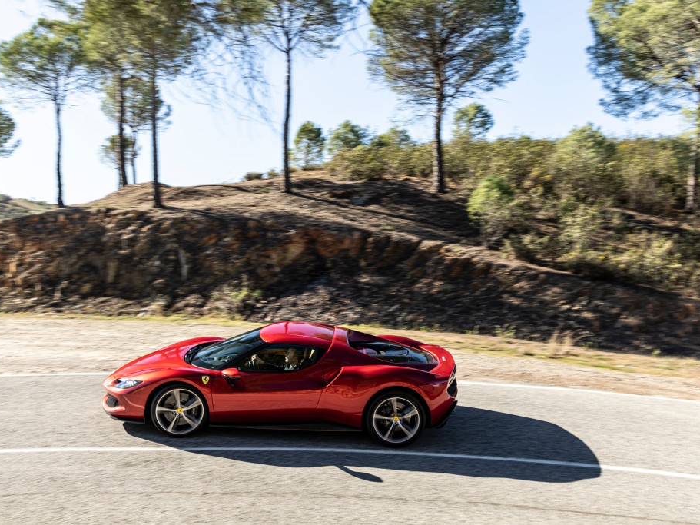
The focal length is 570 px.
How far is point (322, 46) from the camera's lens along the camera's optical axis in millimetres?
21291

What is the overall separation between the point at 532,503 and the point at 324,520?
6.00 ft

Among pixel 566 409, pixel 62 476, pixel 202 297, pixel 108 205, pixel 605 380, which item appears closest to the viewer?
pixel 62 476

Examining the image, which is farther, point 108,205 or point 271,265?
point 108,205

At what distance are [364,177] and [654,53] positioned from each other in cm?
1206

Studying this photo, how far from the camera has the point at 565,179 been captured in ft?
73.6

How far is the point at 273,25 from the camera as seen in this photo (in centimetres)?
2049

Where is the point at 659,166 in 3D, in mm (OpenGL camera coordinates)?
(12532, 3890, -23316)

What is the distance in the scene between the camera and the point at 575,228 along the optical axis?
1844cm

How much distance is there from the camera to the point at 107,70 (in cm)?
2510

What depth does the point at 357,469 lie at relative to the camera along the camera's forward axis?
5415mm

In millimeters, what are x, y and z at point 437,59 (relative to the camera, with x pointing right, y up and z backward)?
(3406, 7903, -22172)

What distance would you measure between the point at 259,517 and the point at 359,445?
175 cm

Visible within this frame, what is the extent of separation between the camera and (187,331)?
42.1 feet

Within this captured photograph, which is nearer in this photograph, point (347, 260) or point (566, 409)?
point (566, 409)

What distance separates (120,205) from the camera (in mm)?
21592

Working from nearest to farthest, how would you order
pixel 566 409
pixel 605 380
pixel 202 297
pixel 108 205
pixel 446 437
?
1. pixel 446 437
2. pixel 566 409
3. pixel 605 380
4. pixel 202 297
5. pixel 108 205

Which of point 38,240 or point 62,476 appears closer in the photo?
point 62,476

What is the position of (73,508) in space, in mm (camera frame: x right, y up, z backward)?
(-2212, -1966, -4464)

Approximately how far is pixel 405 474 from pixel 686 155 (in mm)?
21473

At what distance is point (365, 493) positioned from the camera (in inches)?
194

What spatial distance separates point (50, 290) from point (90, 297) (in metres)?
1.47

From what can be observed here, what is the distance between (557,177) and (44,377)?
19.7 metres
